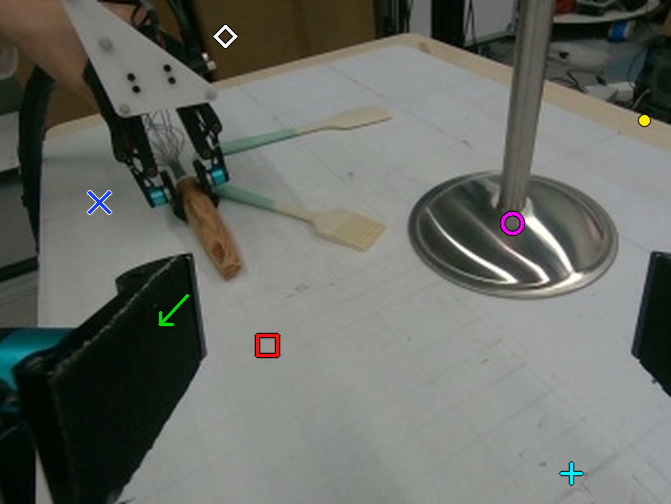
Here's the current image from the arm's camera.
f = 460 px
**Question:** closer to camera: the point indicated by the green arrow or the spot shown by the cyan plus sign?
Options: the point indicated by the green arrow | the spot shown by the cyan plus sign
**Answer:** the point indicated by the green arrow

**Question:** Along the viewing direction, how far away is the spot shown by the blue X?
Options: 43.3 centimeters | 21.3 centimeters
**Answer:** 43.3 centimeters

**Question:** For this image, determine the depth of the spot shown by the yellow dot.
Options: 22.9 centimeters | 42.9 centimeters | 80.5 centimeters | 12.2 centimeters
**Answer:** 42.9 centimeters

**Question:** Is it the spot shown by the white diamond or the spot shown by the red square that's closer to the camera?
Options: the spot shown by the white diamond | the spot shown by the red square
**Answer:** the spot shown by the red square

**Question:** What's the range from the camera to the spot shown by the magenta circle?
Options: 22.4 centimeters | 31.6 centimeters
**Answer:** 31.6 centimeters

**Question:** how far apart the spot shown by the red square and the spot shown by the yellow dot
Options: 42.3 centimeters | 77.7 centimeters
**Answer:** 42.3 centimeters

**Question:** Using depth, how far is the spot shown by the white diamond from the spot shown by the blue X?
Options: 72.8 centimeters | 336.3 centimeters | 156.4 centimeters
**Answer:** 156.4 centimeters

